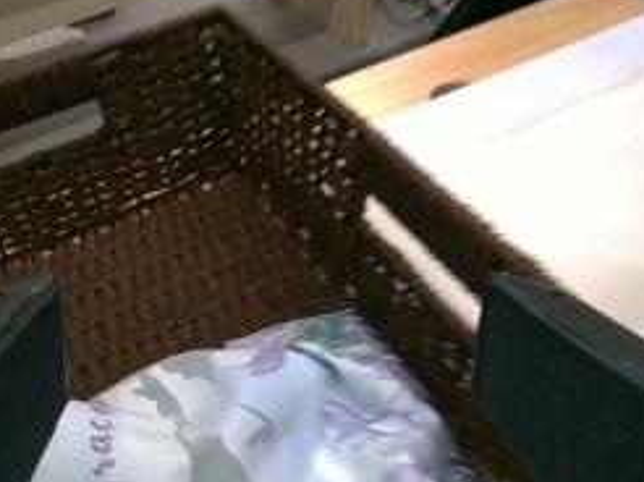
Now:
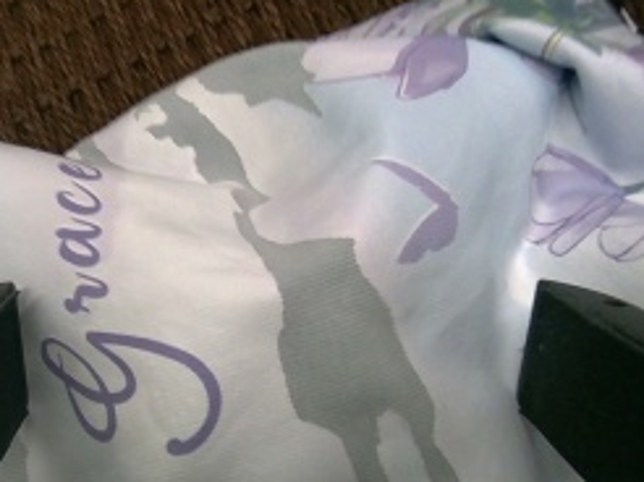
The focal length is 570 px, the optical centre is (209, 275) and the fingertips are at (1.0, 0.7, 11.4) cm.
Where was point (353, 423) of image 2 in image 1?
out of view
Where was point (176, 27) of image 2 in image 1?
[148, 329]
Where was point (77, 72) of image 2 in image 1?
[85, 354]
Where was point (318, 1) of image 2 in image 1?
[231, 316]
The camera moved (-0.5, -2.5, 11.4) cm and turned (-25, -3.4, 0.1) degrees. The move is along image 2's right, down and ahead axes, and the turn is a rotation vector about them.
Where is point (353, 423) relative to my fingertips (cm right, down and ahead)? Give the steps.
Same point in image 1: out of view, so can't triangulate
Depth by eye ≈ 9.1 cm
Right of the camera = (x − centre x) × depth / focal length = (353 − 209) × 9.1 / 570 = 2.3 cm
Down from the camera = (y − centre y) × depth / focal length = (423 − 275) × 9.1 / 570 = 2.4 cm
Offset = (right, down, depth) − fingertips = (2.3, 2.4, 9.1) − (1.0, 0.7, 11.4) = (1.3, 1.7, -2.3) cm
Would the fingertips close on that exact spot? maybe
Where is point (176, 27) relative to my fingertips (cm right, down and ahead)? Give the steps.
Same point in image 1: (148, 329)
Lens distortion: small
Corrected for the turn = (148, 329) rotated by (25, 3.4, -0.1) degrees = (180, 73)
Shift in y = 73 − 27 = 46 px
Pixels from centre = 73 − 275 = -202 px
Depth = (focal length × move down − pixels from centre × move ahead) / shift = (570 × (-2.5) − (-202) × 11.4) / 46 = (-1425 − (-2302.8)) / 46 = 877.8 / 46 = 19.1 cm
Right of the camera = (x − centre x) × depth / focal length = (176 − 209) × 19.1 / 570 = -1.1 cm
Down from the camera = (y − centre y) × depth / focal length = (27 − 275) × 19.1 / 570 = -8.3 cm
Offset = (right, down, depth) − fingertips = (-1.1, -8.3, 19.1) − (1.0, 0.7, 11.4) = (-2.1, -9.0, 7.7) cm
Would the fingertips close on that exact spot? no
